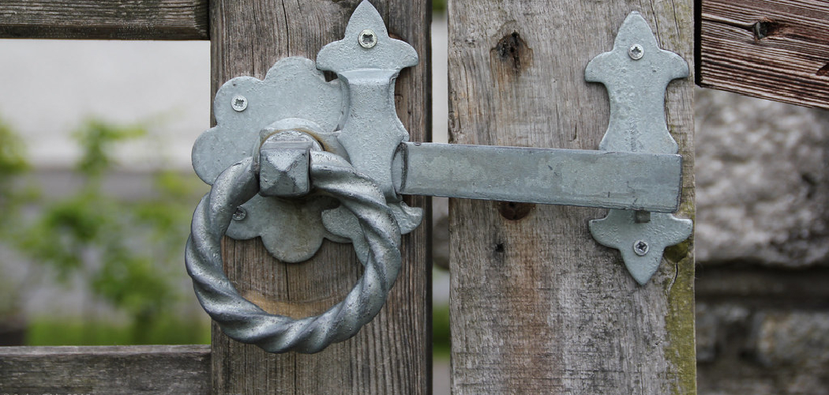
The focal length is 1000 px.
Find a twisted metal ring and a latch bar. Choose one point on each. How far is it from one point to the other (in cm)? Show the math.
Twisted metal ring: at (281, 325), depth ≈ 45.2 cm
Latch bar: at (541, 174), depth ≈ 47.6 cm
Offset in the image plane ≈ 13.9 cm
Depth offset = 47.6 − 45.2 = 2.4 cm
Straight-line distance = √(offset in the image plane² + depth offset²) = √(13.9² + 2.4²) = 14.1 cm
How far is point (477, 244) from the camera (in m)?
0.509
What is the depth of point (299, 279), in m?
0.513
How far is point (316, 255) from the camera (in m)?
0.511
